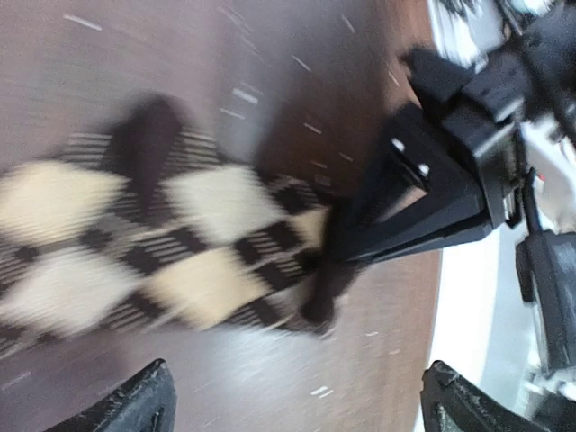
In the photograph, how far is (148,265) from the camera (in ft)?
0.372

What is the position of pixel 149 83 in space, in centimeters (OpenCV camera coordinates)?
(-6.3, -6.2, 11.2)

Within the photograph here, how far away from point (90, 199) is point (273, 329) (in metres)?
0.104

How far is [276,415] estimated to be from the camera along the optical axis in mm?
146

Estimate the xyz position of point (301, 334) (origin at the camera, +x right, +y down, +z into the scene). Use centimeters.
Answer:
(0.3, 5.8, 15.5)

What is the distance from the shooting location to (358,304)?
0.586 ft

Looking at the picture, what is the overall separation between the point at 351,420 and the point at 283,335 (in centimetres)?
9.5

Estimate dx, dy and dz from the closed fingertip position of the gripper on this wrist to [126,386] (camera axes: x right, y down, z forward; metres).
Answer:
(-0.051, -0.006, -0.022)

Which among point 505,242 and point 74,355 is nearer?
point 74,355

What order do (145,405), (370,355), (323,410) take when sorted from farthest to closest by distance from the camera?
(370,355)
(323,410)
(145,405)

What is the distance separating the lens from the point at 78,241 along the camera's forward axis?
97 mm

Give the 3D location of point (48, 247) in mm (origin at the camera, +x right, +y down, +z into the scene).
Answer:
(-96, 9, 90)

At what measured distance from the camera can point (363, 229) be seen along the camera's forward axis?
0.477ft

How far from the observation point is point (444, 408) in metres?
0.074

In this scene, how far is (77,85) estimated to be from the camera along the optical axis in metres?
0.094

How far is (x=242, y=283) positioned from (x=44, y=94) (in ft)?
0.401

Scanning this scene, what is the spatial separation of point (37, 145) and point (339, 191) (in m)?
0.152

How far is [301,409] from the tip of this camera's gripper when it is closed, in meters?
0.082

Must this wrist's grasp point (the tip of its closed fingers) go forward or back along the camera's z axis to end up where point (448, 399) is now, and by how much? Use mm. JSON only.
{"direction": "back", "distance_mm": 21}

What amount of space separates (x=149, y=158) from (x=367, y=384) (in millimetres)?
190

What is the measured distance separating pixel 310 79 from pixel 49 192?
5.62 inches

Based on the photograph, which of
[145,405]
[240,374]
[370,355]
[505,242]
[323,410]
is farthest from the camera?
[505,242]

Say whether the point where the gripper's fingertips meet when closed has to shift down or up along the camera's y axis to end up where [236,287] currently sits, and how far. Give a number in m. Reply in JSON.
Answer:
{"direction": "up", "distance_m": 0.024}

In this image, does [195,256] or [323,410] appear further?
[323,410]

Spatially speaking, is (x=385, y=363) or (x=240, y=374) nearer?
(x=240, y=374)

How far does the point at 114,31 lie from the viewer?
100 millimetres

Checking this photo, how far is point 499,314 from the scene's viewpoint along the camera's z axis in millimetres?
325
